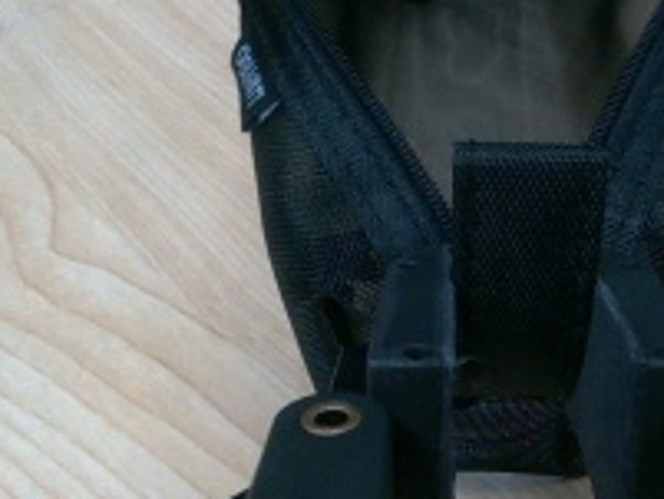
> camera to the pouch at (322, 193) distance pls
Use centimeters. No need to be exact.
Approx. 11 centimeters
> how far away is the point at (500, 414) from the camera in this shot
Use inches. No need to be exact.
Approx. 4 inches
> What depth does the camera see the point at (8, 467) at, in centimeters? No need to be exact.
Approx. 16 centimeters
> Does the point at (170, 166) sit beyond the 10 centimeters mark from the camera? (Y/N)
Y
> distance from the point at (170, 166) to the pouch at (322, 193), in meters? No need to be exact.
Approx. 0.13 meters
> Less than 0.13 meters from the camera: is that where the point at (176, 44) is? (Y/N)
N
